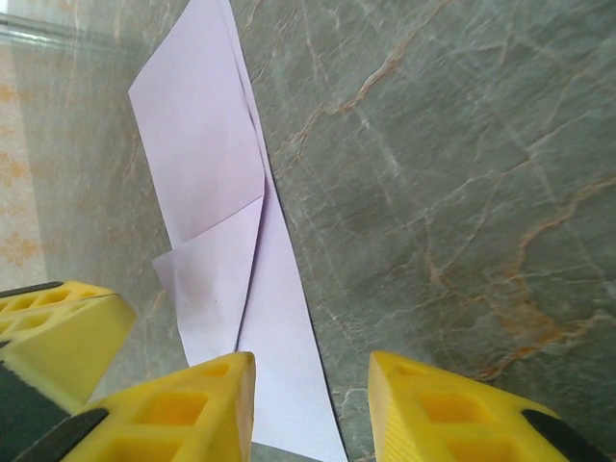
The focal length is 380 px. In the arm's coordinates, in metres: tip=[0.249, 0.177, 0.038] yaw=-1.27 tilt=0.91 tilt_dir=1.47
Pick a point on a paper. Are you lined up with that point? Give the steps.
Paper: at (229, 274)
Where the gripper would land if lowered vertically: (377, 341)
Error right in the image ~ -0.083 m
Error up in the image ~ 0.004 m
Image right, in the arm's axes = (cos(yaw), sin(yaw)) = (cos(-1.27), sin(-1.27)) = (0.296, -0.955)
Image up, in the arm's axes = (-sin(yaw), cos(yaw)) = (0.955, 0.296)
Move = error right * image right + error up * image up = -0.083 * (0.296, -0.955) + 0.004 * (0.955, 0.296) = (-0.021, 0.080) m
New position = tip + move = (0.249, 0.177) + (-0.021, 0.080) = (0.228, 0.257) m
Length of the move = sqrt((-0.021)**2 + 0.080**2) = 0.083 m
Lined up (within 0.02 m)? 0.083 >= 0.02, so no
